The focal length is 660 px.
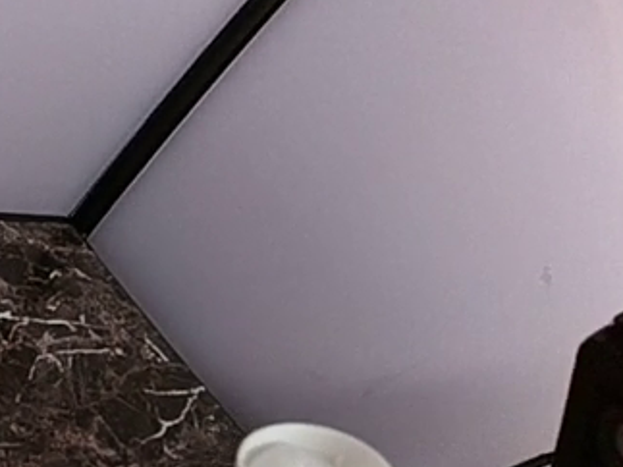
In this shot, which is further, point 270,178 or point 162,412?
point 270,178

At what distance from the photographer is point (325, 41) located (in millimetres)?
850

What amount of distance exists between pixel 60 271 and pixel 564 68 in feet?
2.138

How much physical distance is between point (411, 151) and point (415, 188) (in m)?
0.045

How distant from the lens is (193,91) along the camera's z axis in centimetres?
89.1

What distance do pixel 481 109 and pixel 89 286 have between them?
52.3cm

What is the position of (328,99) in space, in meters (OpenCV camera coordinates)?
(0.024, -0.173, 0.847)

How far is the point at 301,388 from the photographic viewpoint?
84.2cm

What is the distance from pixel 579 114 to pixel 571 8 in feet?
0.438

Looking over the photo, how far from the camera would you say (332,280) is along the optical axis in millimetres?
835

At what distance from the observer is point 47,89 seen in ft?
2.286

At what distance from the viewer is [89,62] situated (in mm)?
721

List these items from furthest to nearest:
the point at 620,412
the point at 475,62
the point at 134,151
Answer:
the point at 134,151, the point at 475,62, the point at 620,412

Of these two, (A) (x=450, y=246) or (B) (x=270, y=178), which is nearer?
(A) (x=450, y=246)

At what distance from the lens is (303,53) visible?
2.825ft

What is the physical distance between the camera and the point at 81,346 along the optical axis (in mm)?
666

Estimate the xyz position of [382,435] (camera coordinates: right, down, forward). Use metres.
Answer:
(0.093, 0.250, 0.803)

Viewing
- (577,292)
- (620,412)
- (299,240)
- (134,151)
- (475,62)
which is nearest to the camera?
(620,412)

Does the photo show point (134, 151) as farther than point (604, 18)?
Yes

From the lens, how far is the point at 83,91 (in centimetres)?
75.1

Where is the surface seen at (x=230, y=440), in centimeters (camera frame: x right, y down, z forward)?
(-9.3, 24.2, 74.5)

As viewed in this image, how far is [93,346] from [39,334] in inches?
2.92

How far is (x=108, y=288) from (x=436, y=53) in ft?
1.667
